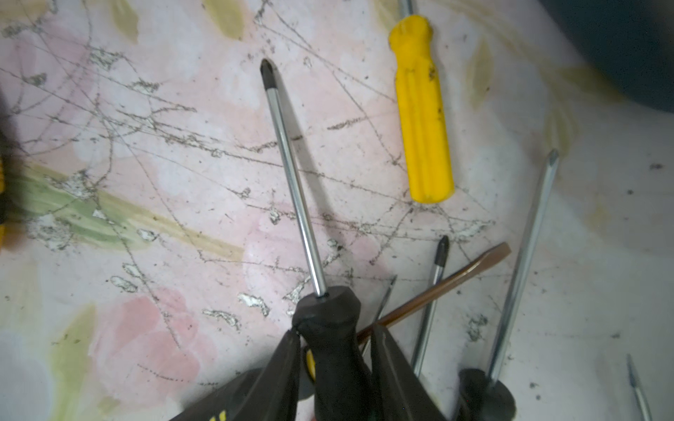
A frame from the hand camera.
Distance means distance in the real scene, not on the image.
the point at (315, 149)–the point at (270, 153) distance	2.2 cm
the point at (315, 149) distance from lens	11.2 cm
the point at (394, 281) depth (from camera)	11.6 cm
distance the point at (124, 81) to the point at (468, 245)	18.3 cm
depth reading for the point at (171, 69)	11.4 cm
